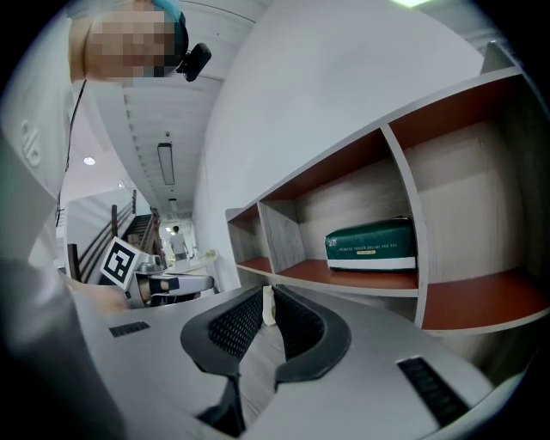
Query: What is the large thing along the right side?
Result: A shelf unit with open compartments
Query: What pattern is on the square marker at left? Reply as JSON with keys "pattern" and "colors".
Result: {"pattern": "blocky squares, like a fiducial marker", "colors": ["black", "white"]}
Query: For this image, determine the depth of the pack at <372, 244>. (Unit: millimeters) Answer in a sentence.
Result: The distance between the camera and the pack at <372, 244> comes out to 180 millimetres.
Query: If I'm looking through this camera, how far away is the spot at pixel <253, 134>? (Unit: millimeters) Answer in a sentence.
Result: From where the picture was taken, the spot at pixel <253, 134> is about 565 millimetres away.
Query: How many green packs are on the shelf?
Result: There is one green pack on the shelf.
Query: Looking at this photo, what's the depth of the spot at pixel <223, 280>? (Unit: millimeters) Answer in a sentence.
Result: From the viewpoint of this photo, the spot at pixel <223, 280> is 1414 millimetres away.
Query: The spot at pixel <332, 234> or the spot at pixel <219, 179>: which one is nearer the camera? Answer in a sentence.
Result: Of the two, the spot at pixel <332, 234> and the spot at pixel <219, 179>, the one nearest the camera is the spot at pixel <332, 234>.
